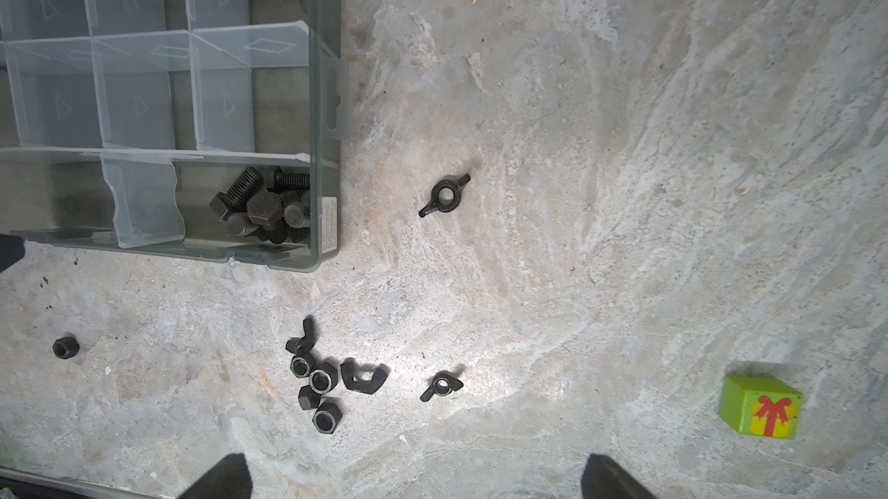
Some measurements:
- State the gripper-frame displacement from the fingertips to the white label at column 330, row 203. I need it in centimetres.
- 6.3 centimeters left / 2.1 centimeters up / 17.2 centimeters forward.
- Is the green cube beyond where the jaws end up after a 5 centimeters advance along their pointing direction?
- Yes.
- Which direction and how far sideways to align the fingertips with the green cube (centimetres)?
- 20.9 centimeters right.
